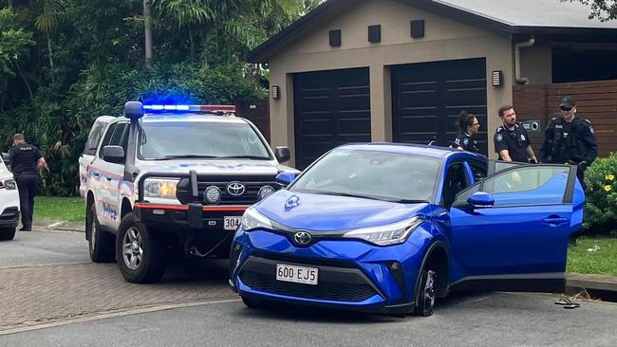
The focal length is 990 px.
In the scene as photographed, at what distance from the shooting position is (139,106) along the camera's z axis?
11.7 meters

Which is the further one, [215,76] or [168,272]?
[215,76]

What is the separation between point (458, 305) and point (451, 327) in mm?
1219

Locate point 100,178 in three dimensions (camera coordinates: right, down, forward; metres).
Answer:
(-2.65, 0.07, 12.58)

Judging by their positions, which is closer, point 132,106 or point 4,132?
point 132,106

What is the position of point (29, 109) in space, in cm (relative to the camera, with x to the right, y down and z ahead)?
(-758, -174, 2688)

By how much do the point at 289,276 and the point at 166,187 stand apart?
2.67m

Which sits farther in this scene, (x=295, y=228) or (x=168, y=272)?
(x=168, y=272)

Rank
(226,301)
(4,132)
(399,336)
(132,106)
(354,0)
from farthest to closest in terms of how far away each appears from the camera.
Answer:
(4,132) > (354,0) > (132,106) > (226,301) > (399,336)

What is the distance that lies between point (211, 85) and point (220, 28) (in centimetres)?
176

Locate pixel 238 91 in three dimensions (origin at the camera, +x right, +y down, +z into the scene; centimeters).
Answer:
(-162, -191, 2294)

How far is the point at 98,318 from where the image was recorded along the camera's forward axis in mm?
8664

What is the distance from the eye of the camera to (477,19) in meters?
17.6

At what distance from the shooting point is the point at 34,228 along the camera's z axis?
18.9 m

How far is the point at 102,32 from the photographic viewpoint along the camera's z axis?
24.2m

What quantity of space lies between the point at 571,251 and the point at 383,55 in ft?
29.6

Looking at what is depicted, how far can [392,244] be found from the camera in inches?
315

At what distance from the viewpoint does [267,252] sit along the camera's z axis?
823 cm

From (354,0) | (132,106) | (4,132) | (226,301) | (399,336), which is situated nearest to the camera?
(399,336)

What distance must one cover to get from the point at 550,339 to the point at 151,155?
5329 millimetres

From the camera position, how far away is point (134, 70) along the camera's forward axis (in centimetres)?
2311

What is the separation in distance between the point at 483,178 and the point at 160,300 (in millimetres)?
3363

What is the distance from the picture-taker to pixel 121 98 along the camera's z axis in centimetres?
2302
